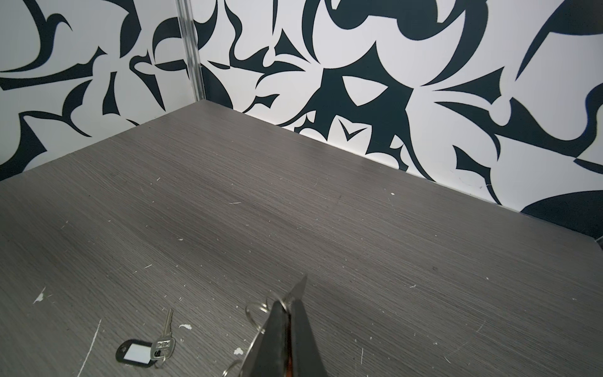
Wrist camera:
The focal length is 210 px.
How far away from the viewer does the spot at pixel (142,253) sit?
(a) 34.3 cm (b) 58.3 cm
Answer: a
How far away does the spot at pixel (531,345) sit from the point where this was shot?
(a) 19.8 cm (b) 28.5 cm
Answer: b
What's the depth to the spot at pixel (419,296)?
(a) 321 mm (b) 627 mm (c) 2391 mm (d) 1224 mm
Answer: a
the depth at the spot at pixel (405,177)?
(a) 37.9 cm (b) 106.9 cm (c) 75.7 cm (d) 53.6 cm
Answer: d
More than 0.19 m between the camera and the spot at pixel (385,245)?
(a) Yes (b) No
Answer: a
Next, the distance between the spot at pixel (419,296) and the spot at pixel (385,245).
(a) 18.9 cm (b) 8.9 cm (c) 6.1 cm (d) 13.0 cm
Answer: b
